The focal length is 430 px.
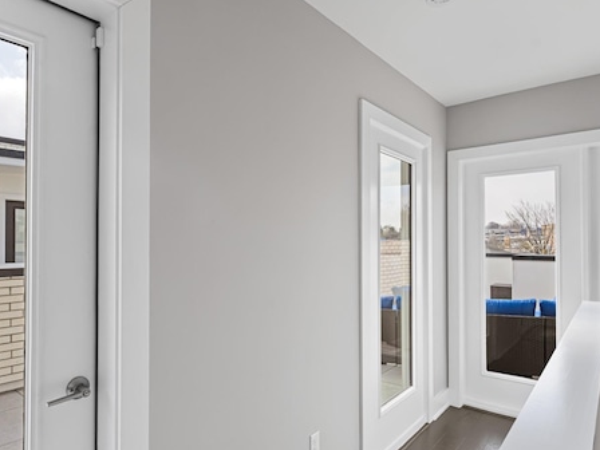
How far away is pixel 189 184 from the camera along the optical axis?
4.90 ft

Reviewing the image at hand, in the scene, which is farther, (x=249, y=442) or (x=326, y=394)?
(x=326, y=394)

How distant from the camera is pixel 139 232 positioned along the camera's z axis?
1.30 m

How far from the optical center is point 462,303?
3.55 metres

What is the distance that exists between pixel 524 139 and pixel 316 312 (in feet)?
7.48

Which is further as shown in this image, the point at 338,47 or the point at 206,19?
the point at 338,47

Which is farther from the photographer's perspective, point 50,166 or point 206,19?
point 206,19

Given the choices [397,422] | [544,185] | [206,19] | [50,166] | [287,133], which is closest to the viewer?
[50,166]

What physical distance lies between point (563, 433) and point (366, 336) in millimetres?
1706

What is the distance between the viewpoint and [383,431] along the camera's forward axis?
2646 millimetres

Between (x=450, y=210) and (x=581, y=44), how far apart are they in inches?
54.9

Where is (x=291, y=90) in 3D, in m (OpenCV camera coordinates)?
(-0.04, -0.61, 2.00)

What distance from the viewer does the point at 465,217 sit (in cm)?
361

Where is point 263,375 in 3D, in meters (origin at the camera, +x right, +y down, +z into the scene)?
(-0.16, 0.64, 1.75)

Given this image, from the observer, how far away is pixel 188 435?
1417 mm

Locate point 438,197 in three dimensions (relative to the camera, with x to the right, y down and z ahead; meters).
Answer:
(1.11, -0.21, 3.51)

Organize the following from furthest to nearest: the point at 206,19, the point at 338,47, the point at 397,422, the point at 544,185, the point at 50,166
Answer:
the point at 544,185
the point at 397,422
the point at 338,47
the point at 206,19
the point at 50,166

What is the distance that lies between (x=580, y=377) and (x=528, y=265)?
244 centimetres

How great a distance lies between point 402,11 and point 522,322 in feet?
8.11

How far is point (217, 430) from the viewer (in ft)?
5.00

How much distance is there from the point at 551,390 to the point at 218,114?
1355 mm

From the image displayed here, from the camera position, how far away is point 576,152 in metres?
3.16

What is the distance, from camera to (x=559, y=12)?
2283 millimetres
